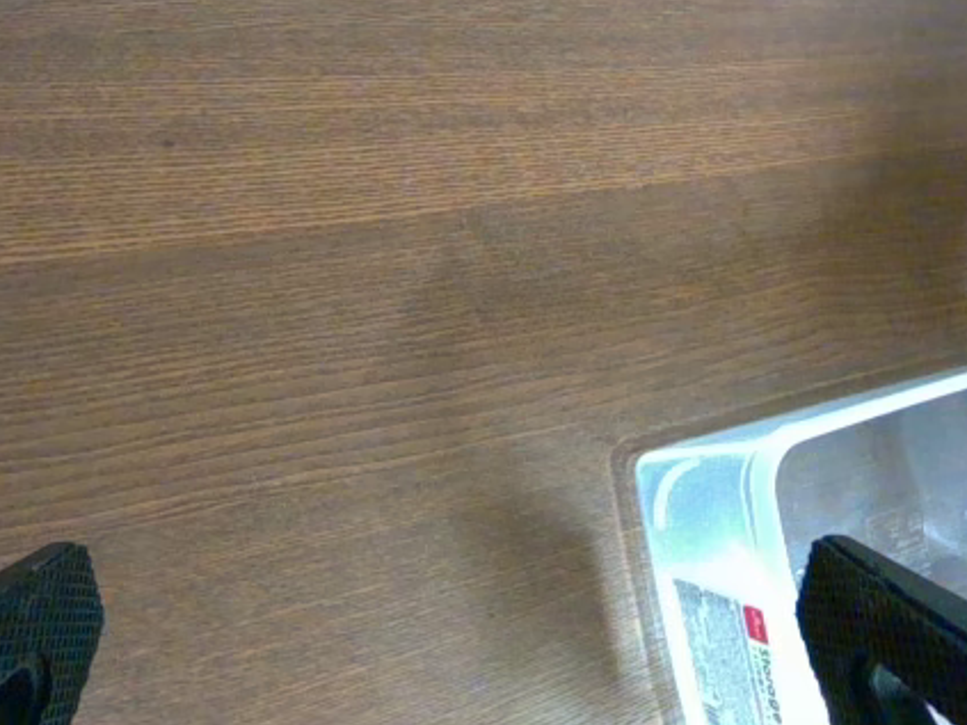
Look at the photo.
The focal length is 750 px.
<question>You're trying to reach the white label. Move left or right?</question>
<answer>right</answer>
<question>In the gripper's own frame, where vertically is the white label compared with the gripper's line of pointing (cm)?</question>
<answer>16 cm down</answer>
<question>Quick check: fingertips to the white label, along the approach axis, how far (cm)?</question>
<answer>13 cm</answer>
